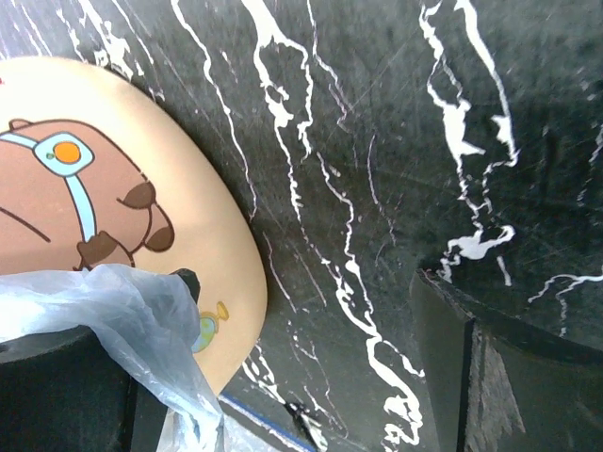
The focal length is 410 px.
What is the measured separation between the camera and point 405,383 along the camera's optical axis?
0.199 meters

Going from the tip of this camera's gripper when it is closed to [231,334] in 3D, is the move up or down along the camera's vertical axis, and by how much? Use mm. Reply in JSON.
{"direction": "down", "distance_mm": 34}

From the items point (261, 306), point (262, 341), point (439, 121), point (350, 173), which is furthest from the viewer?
point (262, 341)

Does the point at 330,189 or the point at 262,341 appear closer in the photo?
the point at 330,189

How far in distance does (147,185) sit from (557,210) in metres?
0.147

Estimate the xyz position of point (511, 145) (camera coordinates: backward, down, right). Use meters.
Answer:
(-0.102, -0.021, 0.054)

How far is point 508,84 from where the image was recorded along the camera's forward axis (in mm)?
95

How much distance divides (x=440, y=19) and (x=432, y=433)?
0.653ft

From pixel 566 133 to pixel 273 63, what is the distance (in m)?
0.091

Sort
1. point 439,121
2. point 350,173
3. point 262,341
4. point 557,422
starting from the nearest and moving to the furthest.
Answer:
1. point 557,422
2. point 439,121
3. point 350,173
4. point 262,341

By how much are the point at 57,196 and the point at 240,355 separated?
4.54 inches

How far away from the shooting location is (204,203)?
184mm

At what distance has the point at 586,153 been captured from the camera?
0.301ft

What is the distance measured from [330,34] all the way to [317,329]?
15.5cm

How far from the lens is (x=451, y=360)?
0.104 m

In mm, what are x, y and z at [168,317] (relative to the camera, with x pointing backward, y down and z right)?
(-124, 28, -40)

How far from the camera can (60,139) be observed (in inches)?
6.30

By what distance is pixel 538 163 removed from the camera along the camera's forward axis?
0.100m

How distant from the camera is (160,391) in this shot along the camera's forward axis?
0.115m

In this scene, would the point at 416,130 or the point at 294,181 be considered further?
the point at 294,181

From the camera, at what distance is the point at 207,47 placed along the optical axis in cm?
15.3

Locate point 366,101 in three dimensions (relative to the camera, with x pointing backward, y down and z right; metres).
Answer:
(-0.123, -0.038, 0.020)

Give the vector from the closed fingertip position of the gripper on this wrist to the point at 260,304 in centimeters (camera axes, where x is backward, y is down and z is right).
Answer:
(-7.0, 2.3, -2.2)

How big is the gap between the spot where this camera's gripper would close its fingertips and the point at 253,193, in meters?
0.056

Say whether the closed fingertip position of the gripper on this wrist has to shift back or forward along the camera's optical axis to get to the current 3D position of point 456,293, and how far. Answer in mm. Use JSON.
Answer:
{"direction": "back", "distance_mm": 35}

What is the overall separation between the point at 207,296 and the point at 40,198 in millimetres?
75

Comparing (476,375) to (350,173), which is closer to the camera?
(476,375)
